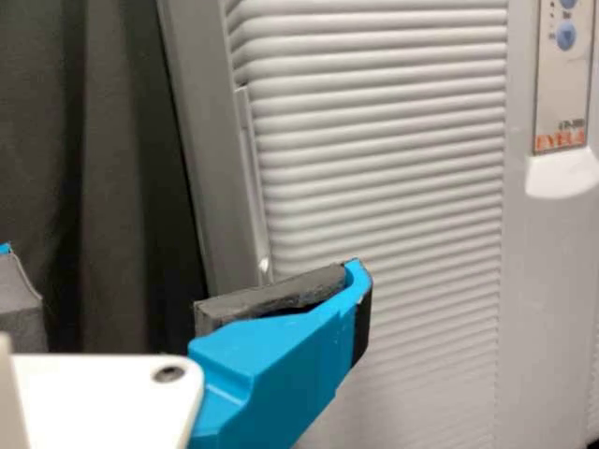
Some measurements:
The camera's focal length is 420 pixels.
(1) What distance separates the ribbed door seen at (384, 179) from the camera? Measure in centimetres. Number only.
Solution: 19.8
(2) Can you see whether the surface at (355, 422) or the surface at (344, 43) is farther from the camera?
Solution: surface at (355, 422)
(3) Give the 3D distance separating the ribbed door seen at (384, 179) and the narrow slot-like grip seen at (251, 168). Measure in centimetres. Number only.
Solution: 6.5
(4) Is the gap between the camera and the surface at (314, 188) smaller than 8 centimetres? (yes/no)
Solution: No.
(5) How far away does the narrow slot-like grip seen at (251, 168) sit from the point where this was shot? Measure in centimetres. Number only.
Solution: 20.8
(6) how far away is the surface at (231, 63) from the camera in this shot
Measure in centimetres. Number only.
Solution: 20.0
